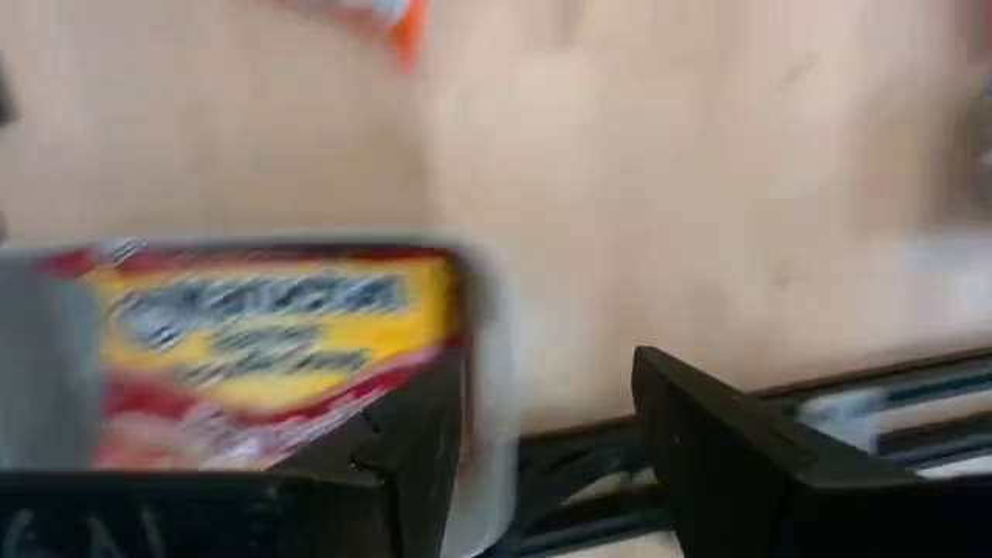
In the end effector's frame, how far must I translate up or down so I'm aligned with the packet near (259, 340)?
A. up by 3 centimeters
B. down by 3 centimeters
B.

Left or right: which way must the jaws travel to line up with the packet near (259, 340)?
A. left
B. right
A.

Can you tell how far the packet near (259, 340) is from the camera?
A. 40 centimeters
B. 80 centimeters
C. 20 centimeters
C.

